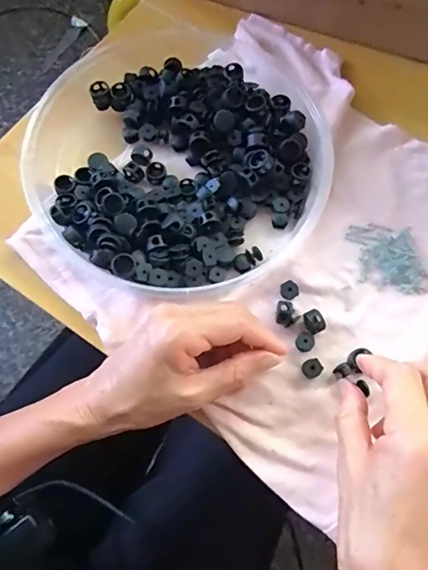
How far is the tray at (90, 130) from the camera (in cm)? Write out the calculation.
Edges: (19, 161), (333, 161)
Real size ~ 25.7 cm
Size in pixels = 333 - 19 = 314 px
Focal length ~ 460 px
Depth = focal length * real size / size in pixels = 460 * 25.7 / 314 = 37.6 cm
